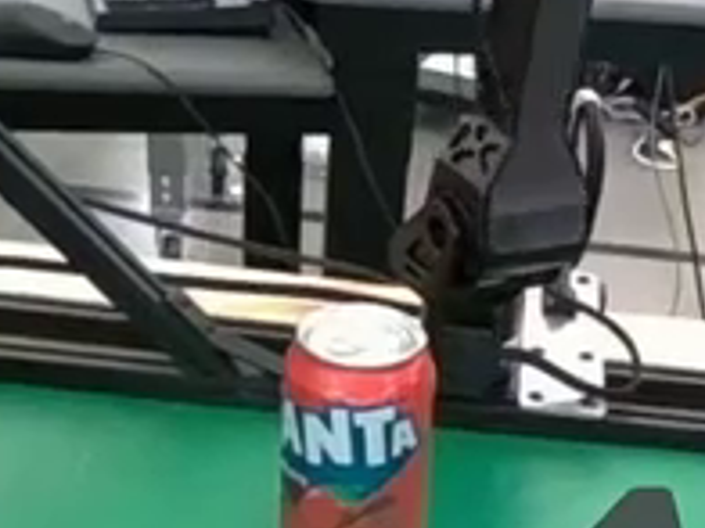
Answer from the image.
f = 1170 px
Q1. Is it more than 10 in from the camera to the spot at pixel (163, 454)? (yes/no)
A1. yes

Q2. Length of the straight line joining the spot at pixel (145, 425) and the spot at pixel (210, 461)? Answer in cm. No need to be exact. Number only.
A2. 5

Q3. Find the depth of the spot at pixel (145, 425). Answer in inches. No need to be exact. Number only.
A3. 26

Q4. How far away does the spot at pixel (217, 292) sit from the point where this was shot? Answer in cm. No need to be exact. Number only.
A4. 78

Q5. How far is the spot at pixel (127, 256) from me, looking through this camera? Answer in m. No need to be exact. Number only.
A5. 0.66

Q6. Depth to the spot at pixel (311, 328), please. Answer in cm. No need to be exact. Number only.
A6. 51

